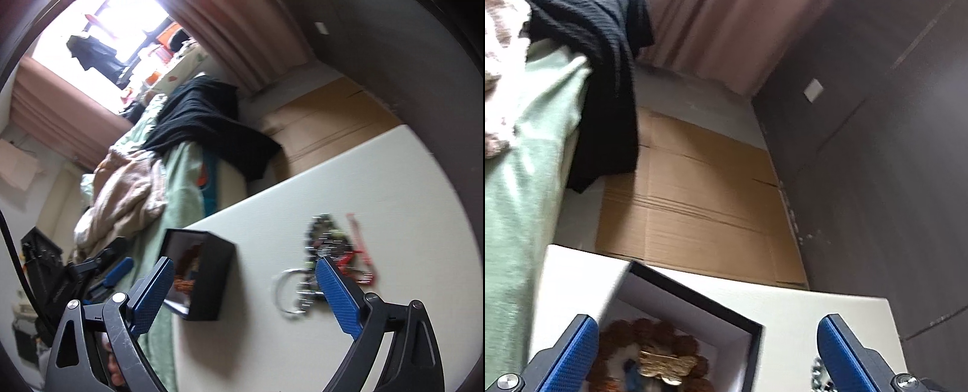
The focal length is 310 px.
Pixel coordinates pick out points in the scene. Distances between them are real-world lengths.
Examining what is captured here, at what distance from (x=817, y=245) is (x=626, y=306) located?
907 millimetres

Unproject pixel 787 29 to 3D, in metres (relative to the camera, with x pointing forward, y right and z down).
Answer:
(1.315, 0.299, -0.804)

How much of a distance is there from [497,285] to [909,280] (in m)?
0.841

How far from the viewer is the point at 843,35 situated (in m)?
1.137

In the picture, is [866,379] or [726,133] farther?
[726,133]

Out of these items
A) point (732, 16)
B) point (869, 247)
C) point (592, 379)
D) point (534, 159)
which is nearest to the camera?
point (592, 379)

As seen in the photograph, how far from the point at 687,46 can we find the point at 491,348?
143.4cm

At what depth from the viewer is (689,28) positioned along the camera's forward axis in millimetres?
1269

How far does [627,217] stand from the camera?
0.818m

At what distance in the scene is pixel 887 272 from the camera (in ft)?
2.479

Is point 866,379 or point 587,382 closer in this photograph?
point 866,379

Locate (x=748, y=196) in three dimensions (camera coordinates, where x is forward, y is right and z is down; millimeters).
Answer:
(1145, 82, 1)

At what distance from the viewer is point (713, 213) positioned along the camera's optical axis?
0.992 meters

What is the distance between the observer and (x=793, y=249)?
1083 millimetres

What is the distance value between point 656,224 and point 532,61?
58.1 centimetres

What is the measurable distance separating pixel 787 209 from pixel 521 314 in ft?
3.633

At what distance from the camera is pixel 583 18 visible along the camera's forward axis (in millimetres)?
417

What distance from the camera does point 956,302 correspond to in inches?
21.60

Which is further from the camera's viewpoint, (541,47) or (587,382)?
(541,47)

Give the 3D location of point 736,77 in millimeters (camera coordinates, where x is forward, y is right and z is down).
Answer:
(1517, 60, -614)

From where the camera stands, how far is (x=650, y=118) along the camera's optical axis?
1157mm

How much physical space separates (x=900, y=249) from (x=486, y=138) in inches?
34.86

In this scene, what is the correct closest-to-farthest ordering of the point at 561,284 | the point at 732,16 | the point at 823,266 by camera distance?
the point at 561,284
the point at 823,266
the point at 732,16
